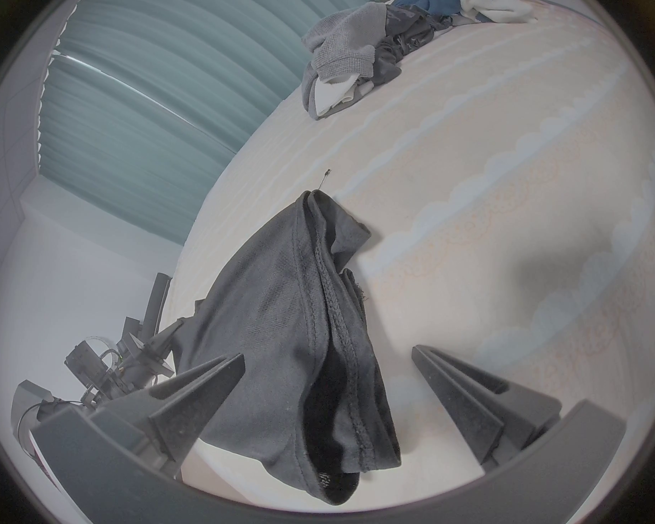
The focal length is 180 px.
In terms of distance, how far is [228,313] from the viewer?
0.529ft

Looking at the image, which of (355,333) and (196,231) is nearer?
(355,333)

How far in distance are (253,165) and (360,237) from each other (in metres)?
0.494

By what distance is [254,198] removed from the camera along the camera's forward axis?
0.318 m

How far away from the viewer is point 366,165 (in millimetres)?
149

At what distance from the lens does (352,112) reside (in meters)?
0.209

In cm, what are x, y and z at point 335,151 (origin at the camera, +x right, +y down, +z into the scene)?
(0.9, -12.5, 19.2)

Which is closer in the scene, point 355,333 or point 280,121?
point 355,333

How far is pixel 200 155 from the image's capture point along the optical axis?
127.1cm

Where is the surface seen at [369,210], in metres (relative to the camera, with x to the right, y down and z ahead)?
(0.030, -0.037, 0.129)

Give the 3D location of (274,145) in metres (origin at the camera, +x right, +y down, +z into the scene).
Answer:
(-0.128, -0.287, 0.399)

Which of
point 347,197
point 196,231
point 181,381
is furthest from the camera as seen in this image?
point 196,231

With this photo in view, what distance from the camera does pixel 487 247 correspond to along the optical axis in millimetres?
72

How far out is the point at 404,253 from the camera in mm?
101

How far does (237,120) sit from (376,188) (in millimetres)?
1601

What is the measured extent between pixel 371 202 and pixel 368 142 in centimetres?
7.9

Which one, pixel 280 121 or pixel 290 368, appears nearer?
pixel 290 368

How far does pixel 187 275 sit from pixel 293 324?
0.640 meters

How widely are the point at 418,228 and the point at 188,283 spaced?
0.608m

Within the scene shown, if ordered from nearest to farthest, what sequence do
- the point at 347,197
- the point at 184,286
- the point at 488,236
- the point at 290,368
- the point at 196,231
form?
the point at 488,236
the point at 290,368
the point at 347,197
the point at 184,286
the point at 196,231

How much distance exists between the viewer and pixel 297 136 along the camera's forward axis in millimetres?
310

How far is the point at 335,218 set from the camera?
0.134m

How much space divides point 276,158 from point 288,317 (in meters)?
0.334
